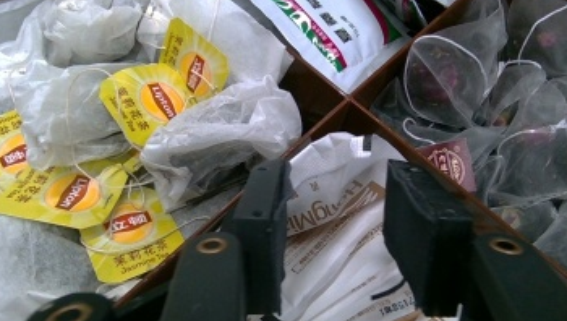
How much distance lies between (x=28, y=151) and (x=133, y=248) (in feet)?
0.14

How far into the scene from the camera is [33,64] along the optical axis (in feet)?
0.35

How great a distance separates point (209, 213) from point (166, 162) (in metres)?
0.03

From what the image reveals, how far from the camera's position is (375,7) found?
16.6 centimetres

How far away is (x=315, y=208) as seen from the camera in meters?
0.10

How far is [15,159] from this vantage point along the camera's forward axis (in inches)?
4.78

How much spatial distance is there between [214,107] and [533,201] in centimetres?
11.8

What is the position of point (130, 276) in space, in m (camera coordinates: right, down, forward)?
(-0.047, 0.036, 0.111)

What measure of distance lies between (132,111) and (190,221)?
0.137 ft

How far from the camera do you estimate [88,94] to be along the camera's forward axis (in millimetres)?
115

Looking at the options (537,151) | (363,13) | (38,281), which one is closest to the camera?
(38,281)

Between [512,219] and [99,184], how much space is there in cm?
14.6

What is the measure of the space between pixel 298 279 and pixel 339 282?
12 millimetres

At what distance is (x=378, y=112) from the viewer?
0.14 m

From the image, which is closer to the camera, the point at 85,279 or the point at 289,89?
the point at 85,279

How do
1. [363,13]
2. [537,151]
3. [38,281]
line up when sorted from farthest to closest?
[363,13]
[537,151]
[38,281]

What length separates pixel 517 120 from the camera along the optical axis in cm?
12.7

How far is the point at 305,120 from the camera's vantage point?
135 mm

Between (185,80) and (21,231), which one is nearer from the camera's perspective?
(21,231)

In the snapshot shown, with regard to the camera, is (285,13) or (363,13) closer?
(285,13)

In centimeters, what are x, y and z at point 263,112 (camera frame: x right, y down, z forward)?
(-0.6, -1.5, 11.0)

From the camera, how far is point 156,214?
124 mm

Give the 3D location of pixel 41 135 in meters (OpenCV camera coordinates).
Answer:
(-0.069, -0.007, 0.104)
